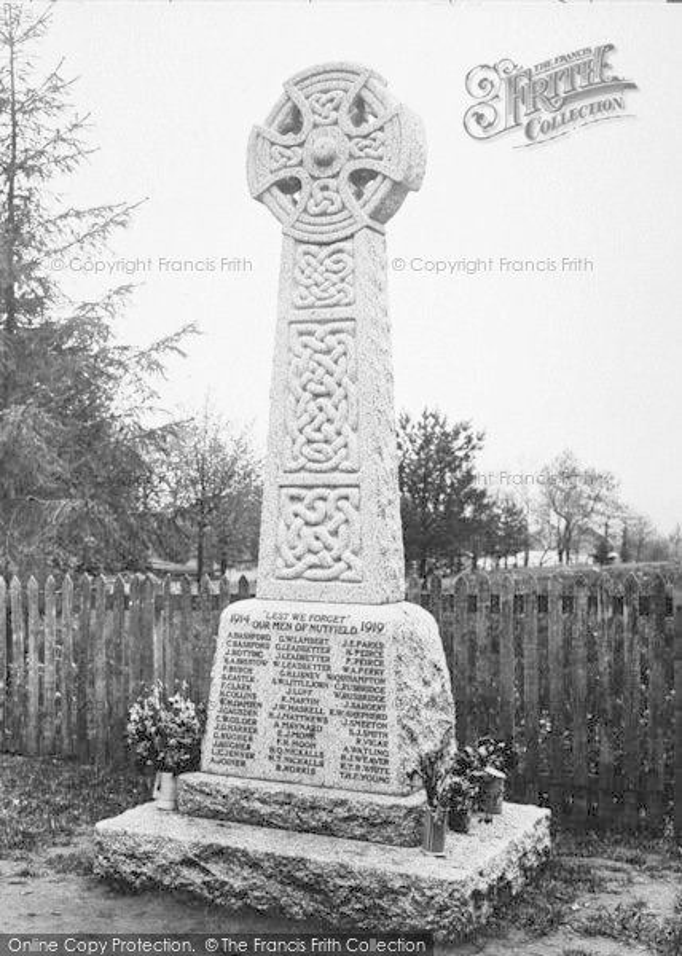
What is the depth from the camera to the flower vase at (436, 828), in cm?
519.9
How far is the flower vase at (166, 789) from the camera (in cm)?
601.2
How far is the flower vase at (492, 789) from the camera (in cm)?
601.8
